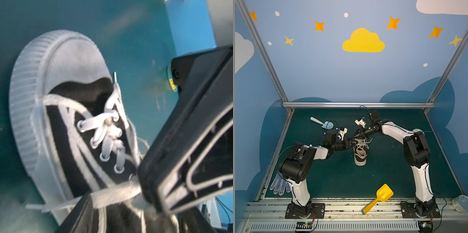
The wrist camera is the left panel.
<question>How far across, left or right, is the white toe cap at <60, 64> from the jaws?</question>
<answer>2.1 inches to the left, more or less.</answer>
<question>Would the white toe cap at <60, 64> remain out ahead of the end effector after it moves 4 inches forward? Return a boolean.</question>
<answer>false</answer>
<question>up or down in the cam view to aim at the white toe cap at <60, 64></question>
<answer>Up, in the camera frame.</answer>
